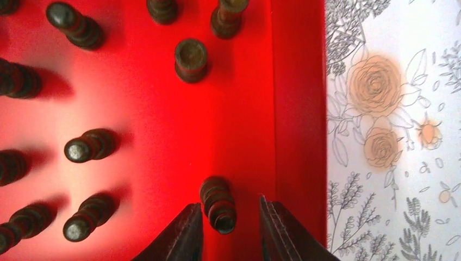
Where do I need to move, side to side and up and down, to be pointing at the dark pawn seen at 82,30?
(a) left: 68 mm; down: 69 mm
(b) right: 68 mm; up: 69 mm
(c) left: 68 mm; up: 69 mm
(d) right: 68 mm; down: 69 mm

(c) left: 68 mm; up: 69 mm

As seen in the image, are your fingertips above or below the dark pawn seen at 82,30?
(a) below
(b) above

(a) below

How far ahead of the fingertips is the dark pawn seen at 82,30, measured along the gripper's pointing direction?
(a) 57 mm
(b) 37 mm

(b) 37 mm

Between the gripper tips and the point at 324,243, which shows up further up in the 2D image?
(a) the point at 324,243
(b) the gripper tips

(b) the gripper tips

